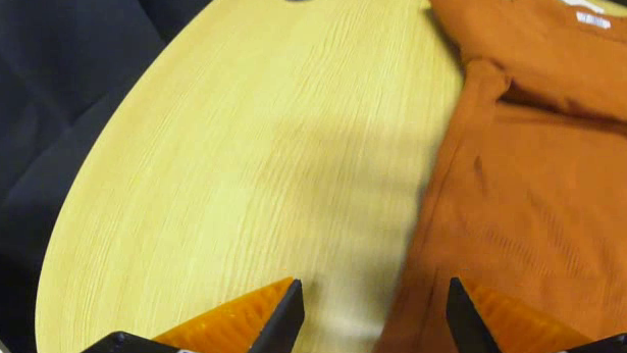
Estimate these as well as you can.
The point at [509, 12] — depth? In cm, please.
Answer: ~23.3 cm.
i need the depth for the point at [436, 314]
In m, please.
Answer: ~0.161 m.
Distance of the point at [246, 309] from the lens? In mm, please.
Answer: ~120 mm.
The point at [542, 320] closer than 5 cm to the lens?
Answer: No.
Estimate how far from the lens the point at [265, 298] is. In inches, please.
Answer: ~5.1 in.
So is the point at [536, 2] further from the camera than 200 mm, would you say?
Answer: Yes.
